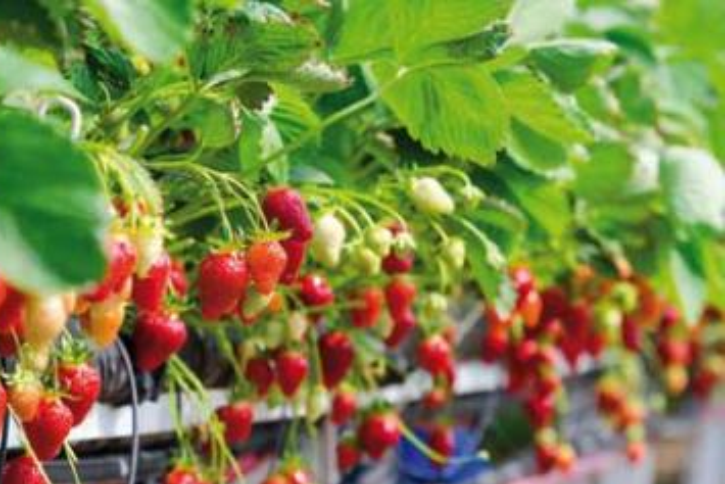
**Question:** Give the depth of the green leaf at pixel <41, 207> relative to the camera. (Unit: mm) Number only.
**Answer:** 945

